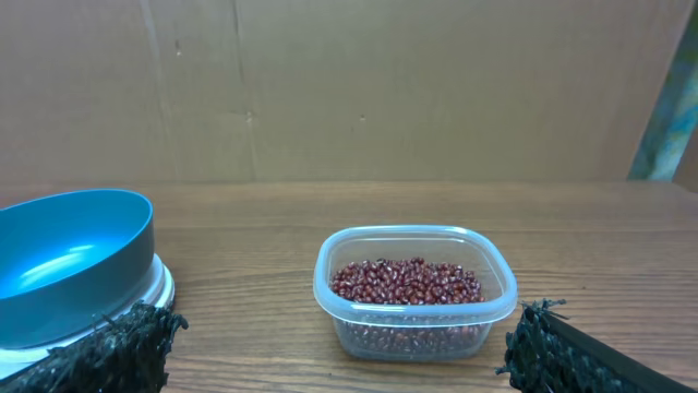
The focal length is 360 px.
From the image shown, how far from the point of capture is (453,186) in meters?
0.60

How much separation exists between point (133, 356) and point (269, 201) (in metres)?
0.49

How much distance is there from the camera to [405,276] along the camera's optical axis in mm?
318

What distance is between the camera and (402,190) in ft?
1.95

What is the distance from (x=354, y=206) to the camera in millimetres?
544

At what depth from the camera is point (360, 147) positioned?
612 millimetres

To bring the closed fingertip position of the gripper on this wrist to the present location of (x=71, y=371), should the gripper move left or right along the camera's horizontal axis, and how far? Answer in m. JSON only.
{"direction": "left", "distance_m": 0.048}

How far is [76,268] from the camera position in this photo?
0.35 metres

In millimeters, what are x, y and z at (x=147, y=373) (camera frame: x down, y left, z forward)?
(43, 48, 84)

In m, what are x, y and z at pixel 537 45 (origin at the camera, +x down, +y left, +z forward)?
(-0.228, -0.292, 0.536)

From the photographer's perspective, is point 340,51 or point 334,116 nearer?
point 340,51

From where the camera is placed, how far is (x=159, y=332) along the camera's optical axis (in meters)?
0.09

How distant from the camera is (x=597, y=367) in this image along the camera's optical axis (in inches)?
2.58

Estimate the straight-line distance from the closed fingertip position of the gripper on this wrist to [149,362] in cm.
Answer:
4.8

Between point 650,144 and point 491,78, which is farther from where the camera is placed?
point 650,144

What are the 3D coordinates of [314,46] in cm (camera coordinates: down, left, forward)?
(-22.9, 4.8, 54.5)

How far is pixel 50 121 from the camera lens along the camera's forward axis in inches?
23.76

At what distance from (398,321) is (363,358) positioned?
71mm

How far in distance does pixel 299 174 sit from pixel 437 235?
346 millimetres

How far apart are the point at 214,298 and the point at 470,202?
0.39 m

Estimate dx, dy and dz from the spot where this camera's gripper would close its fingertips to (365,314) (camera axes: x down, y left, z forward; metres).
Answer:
(0.051, -0.014, 0.157)

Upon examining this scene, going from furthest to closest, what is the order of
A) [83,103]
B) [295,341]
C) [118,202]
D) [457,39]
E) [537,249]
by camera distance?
1. [83,103]
2. [457,39]
3. [537,249]
4. [118,202]
5. [295,341]

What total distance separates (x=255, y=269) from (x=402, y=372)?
0.675 ft

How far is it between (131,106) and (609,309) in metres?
0.71

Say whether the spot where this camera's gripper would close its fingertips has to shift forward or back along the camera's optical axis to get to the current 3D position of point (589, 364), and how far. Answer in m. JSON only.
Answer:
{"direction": "back", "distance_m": 0.027}

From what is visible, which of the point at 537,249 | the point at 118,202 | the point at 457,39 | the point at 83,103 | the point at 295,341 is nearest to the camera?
the point at 295,341
